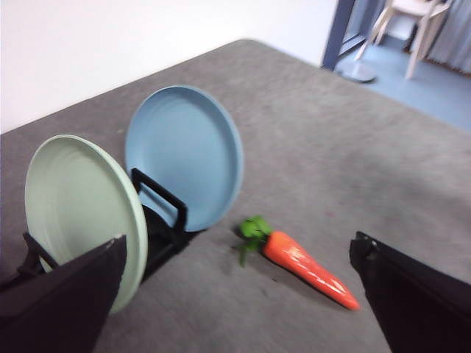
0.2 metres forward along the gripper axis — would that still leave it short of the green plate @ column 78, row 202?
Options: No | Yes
Yes
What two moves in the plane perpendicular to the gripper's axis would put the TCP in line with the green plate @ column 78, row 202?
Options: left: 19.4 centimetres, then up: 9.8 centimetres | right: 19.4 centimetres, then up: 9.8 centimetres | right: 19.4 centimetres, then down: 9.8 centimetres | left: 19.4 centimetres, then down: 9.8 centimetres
left: 19.4 centimetres, then down: 9.8 centimetres
